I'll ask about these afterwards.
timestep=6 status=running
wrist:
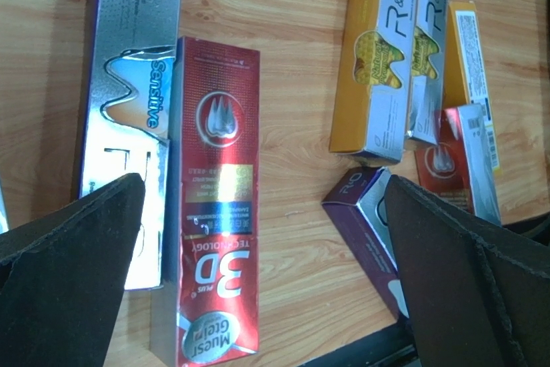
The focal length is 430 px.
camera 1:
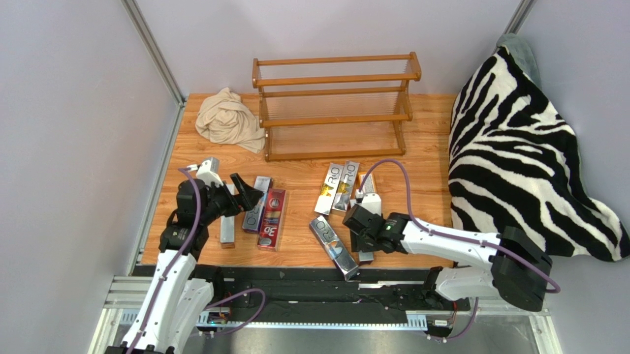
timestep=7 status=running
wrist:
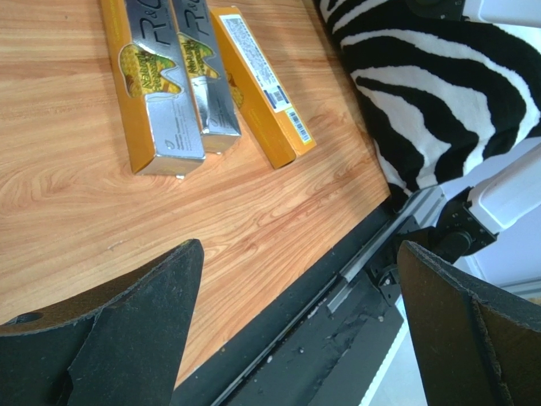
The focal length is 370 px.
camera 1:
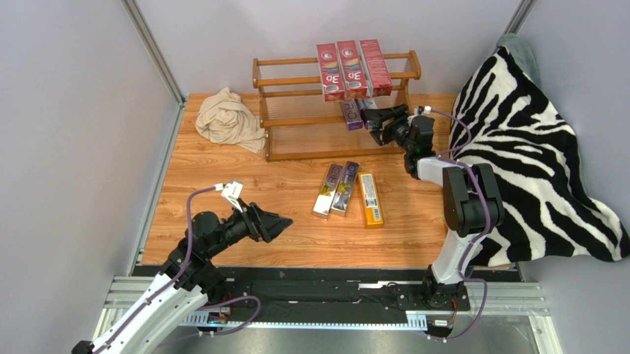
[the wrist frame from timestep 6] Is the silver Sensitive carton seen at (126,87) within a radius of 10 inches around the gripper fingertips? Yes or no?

yes

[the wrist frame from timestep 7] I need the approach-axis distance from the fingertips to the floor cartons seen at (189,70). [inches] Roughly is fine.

9 inches

